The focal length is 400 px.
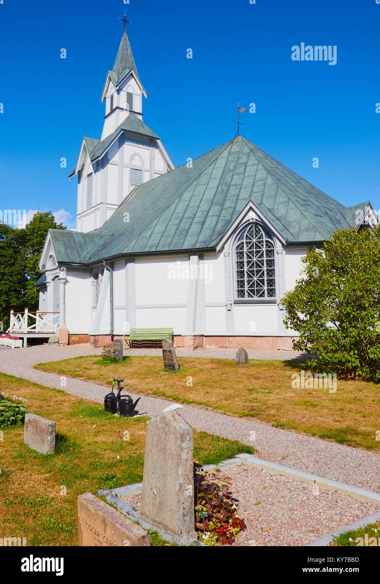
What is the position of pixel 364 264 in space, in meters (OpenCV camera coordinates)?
(5.03, -0.79, 11.64)

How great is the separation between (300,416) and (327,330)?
407cm

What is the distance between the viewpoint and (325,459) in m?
6.48

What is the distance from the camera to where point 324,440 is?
7492mm

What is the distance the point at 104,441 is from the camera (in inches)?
287

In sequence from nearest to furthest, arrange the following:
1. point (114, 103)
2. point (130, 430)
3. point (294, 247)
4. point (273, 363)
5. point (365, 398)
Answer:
point (130, 430)
point (365, 398)
point (273, 363)
point (294, 247)
point (114, 103)

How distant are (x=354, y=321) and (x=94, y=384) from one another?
8.32 m

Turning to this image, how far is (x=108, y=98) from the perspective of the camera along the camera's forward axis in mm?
34844

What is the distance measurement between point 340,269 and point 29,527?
10652 millimetres

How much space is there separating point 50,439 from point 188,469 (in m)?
3.44

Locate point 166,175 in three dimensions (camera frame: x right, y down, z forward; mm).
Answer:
(-1701, -8472, 29469)

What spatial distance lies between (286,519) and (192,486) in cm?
133

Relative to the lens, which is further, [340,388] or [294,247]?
[294,247]

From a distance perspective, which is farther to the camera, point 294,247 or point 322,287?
point 294,247

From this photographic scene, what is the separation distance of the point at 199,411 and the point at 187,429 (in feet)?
18.9

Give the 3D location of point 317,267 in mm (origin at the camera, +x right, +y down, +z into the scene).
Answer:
(4019, -772, 12695)

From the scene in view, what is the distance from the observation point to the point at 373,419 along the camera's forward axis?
8.49 meters

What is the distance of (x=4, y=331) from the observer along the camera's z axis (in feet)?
139

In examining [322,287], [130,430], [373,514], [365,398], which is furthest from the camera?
[322,287]

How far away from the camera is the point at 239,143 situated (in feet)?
82.7

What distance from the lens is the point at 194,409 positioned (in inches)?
389

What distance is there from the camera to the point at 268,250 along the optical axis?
1952cm

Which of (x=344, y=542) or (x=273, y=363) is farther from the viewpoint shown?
(x=273, y=363)
